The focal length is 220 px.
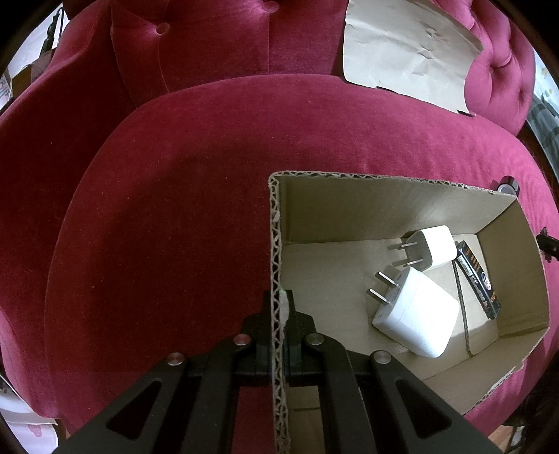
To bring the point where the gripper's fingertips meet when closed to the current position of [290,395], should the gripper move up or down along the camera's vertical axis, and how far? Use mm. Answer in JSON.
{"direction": "down", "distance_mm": 58}

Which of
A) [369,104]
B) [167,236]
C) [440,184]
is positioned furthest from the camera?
[369,104]

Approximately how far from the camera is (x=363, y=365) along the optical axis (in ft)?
0.219

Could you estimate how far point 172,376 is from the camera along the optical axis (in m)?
0.056

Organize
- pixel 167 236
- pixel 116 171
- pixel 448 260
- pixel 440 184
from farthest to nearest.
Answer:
pixel 116 171 → pixel 167 236 → pixel 448 260 → pixel 440 184

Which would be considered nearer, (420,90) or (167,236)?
(167,236)

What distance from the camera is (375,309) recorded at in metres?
0.126

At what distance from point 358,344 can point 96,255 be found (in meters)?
0.226

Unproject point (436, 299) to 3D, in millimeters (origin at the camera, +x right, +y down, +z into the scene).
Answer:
(100, 36, 103)

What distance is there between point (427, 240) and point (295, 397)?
131 millimetres

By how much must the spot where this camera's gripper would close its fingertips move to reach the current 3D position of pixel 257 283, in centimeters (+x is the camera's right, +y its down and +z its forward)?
(-1.1, -0.8, 0.7)

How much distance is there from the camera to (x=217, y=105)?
0.764 feet

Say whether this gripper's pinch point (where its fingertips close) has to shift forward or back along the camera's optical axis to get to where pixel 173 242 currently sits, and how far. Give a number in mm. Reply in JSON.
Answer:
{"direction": "forward", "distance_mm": 22}

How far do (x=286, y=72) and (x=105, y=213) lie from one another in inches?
13.60

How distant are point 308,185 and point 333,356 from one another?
0.073m

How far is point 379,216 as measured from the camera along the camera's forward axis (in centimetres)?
11.9

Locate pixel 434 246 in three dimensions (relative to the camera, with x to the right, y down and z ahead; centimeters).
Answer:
(10.8, 0.3, 11.7)

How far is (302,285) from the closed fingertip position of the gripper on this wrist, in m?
0.020

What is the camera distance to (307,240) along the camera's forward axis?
0.144 meters

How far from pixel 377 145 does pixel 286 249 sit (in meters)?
0.151

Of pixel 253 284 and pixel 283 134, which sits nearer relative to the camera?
pixel 253 284

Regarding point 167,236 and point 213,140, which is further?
point 213,140

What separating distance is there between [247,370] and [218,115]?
0.258 metres

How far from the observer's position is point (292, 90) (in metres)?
0.241

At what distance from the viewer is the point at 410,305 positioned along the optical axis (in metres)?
0.103

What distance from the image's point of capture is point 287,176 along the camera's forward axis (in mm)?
91

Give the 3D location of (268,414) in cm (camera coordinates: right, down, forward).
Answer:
(-0.4, 10.6, 10.1)
